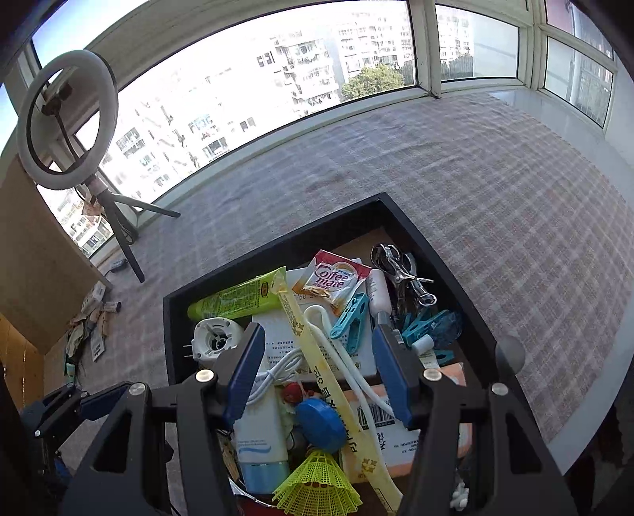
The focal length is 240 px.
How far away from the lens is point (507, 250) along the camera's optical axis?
0.248 meters

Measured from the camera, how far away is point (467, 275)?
249 mm

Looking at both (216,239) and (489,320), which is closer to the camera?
(489,320)

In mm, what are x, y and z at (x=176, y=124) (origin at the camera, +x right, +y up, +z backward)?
(-300, 297, -391)

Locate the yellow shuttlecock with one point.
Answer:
(317,482)

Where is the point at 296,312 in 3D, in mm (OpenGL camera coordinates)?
(-19, -41, -208)

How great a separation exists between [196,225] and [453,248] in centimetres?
42.6

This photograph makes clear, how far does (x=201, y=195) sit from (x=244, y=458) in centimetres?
48.5

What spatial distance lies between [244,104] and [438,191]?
0.427 m

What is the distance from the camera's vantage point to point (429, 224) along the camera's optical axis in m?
0.297

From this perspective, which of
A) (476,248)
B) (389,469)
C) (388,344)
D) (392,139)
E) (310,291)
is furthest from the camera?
(392,139)

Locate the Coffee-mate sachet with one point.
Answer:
(337, 278)

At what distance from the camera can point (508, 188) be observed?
0.976ft

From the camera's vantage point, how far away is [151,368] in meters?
0.277

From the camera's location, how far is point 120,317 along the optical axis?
1.137ft

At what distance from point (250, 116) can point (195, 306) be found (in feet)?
1.374

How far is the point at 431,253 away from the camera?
0.223 m

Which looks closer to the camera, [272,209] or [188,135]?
[272,209]

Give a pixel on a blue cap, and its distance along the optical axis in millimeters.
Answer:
(319, 423), 148 millimeters

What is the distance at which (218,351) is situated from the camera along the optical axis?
222 mm
